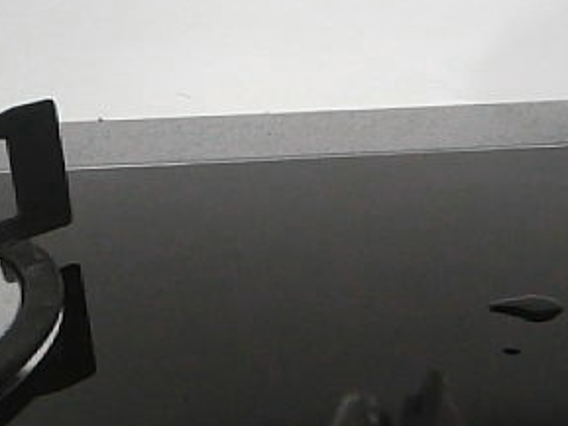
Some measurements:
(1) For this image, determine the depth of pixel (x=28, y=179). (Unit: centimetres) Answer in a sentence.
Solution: The camera sees pixel (x=28, y=179) at a depth of 37.5 centimetres.
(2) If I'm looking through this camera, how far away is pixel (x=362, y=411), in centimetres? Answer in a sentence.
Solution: Measured from the camera, pixel (x=362, y=411) is 10.7 centimetres away.
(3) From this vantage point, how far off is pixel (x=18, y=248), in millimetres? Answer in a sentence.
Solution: From where the picture was taken, pixel (x=18, y=248) is about 377 millimetres away.
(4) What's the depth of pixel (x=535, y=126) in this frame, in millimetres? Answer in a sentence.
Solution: Relative to the camera, pixel (x=535, y=126) sits at a depth of 507 millimetres.
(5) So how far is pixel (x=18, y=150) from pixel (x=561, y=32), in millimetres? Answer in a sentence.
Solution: Pixel (x=18, y=150) and pixel (x=561, y=32) are 307 millimetres apart.
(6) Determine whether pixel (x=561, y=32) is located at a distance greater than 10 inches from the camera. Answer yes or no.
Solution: Yes
